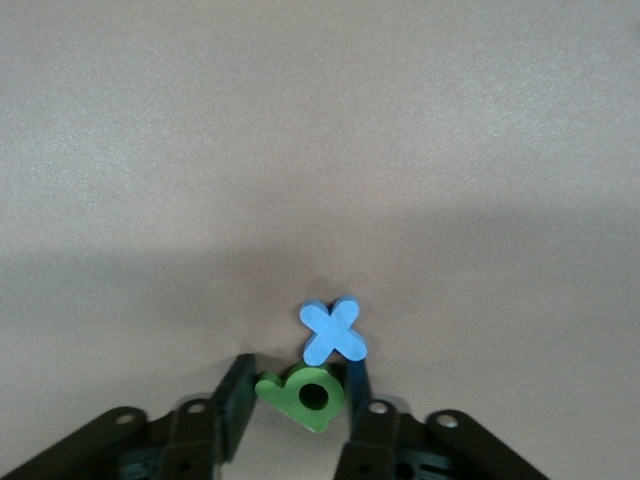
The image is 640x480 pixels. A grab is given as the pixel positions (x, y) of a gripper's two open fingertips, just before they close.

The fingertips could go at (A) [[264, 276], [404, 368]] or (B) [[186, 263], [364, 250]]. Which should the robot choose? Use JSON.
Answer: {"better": "A", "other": "misses"}

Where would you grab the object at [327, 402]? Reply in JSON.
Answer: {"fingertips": [[267, 323], [381, 388]]}

